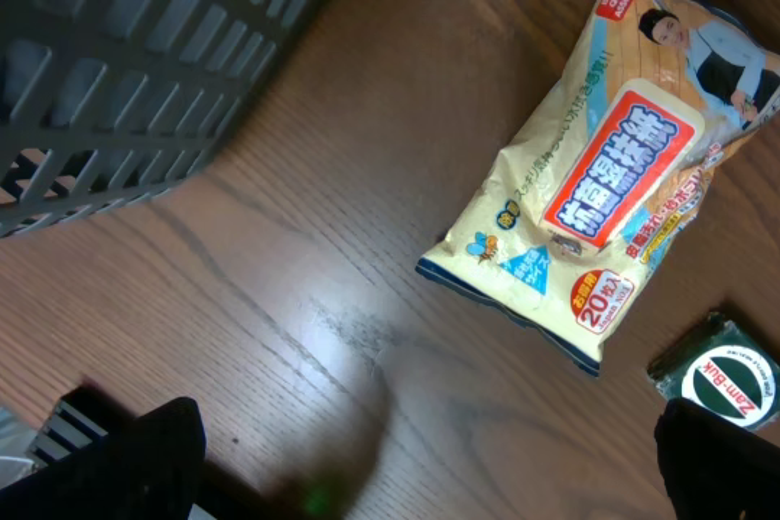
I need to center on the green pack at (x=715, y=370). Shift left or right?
Right.
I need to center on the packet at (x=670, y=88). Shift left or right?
Right.
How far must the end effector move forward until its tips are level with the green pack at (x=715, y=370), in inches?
6 inches.
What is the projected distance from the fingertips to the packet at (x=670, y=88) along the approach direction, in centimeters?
19 centimeters.
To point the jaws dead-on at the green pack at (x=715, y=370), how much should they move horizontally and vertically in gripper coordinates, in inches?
Right 7 inches; down 5 inches.
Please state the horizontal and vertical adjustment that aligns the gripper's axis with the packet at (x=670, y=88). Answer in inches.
Right 5 inches; up 2 inches.
